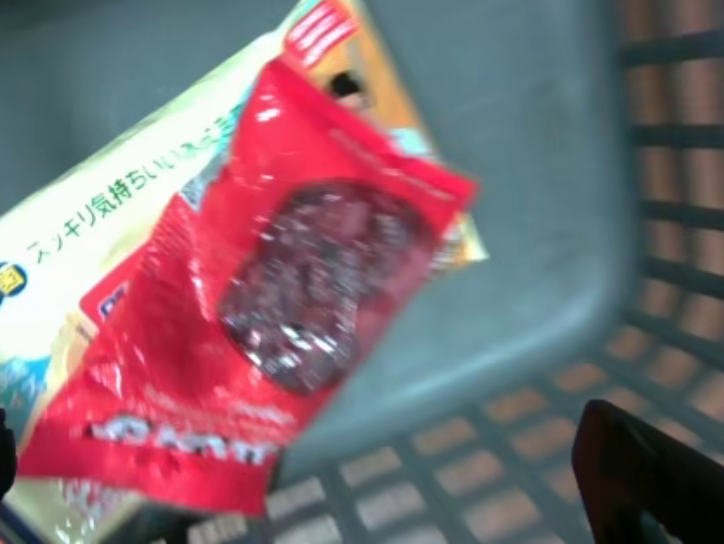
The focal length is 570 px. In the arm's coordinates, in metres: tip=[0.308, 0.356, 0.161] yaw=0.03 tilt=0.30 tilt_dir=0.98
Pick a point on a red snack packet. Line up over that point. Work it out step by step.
Red snack packet: at (296, 240)
Where the gripper would land: (239, 270)
Gap right in the picture ≈ 0.019 m
Gap up in the picture ≈ 0.009 m
Picture right, in the arm's axes = (cos(yaw), sin(yaw)) = (cos(0.03), sin(0.03)) = (1.000, 0.030)
Picture up, in the arm's axes = (-sin(yaw), cos(yaw)) = (-0.030, 1.000)
Move = gap right * picture right + gap up * picture up = 0.019 * (1.000, 0.030) + 0.009 * (-0.030, 1.000) = (0.019, 0.010) m
Target = tip + move = (0.308, 0.356) + (0.019, 0.010) = (0.327, 0.366) m
Distance to move = sqrt(0.019^2 + 0.010^2) = 0.021 m
Lined up before moving (within 0.02 m)? 0.021 >= 0.02, so no
